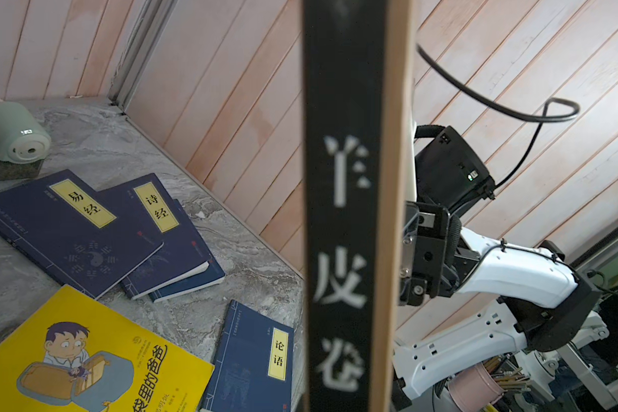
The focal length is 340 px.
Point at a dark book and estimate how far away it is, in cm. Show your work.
Pixel: (86, 242)
Edge pixels: (34, 262), (92, 190)
Apparent span = √((92 - 34)² + (262 - 190)²) = 92 px
Actual span ≈ 12.9 cm
Distance from the camera = focal length × actual span / apparent span = 340 × 12.9 / 92 = 47.7 cm
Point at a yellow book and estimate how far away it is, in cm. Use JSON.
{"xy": [104, 408], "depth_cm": 36.5}
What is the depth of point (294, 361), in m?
0.589
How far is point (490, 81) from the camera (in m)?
0.675
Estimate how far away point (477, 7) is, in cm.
64.0
